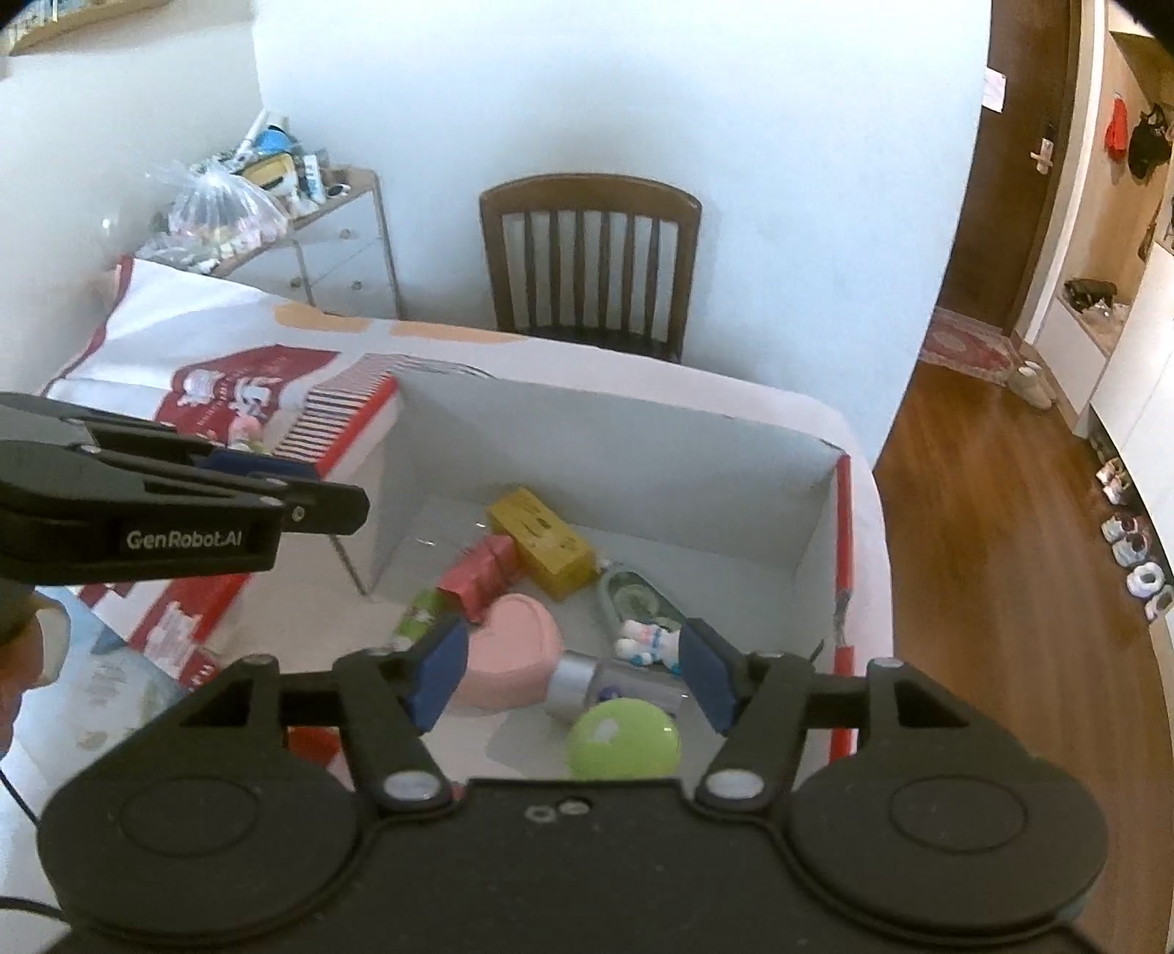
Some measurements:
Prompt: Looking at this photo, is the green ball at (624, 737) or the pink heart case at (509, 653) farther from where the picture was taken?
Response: Of the green ball at (624, 737) and the pink heart case at (509, 653), the more remote from the camera is the pink heart case.

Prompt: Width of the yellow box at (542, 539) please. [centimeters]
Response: The estimated width of the yellow box at (542, 539) is 4.1 cm.

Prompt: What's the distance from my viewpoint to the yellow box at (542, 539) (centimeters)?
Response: Looking through the camera, the yellow box at (542, 539) is about 33.5 cm away.

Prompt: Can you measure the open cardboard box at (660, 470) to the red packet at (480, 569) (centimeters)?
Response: Measured in 3D, the distance from the open cardboard box at (660, 470) to the red packet at (480, 569) is 12.3 cm.

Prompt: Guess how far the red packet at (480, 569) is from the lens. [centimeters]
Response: The red packet at (480, 569) appears at a camera distance of 32.3 cm.

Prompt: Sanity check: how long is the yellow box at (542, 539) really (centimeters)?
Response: End to end, the yellow box at (542, 539) spans about 8.1 cm.

